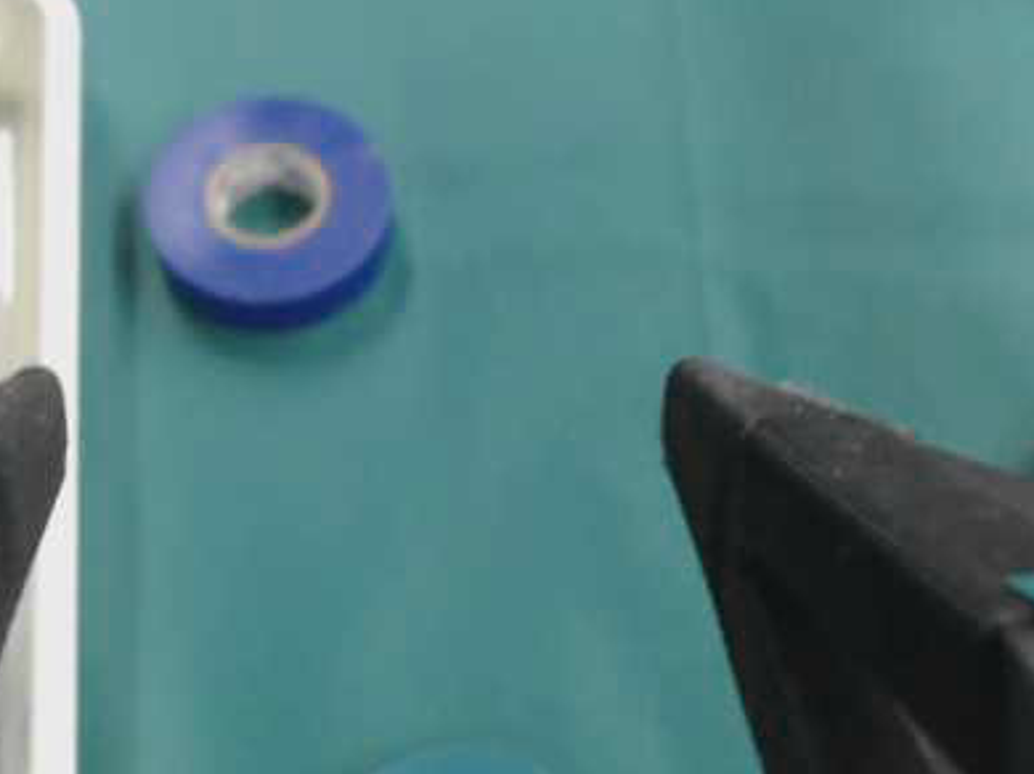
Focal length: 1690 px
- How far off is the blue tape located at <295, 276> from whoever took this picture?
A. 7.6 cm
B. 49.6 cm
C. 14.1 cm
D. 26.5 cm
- B.
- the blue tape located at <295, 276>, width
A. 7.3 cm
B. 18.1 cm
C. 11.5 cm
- A.
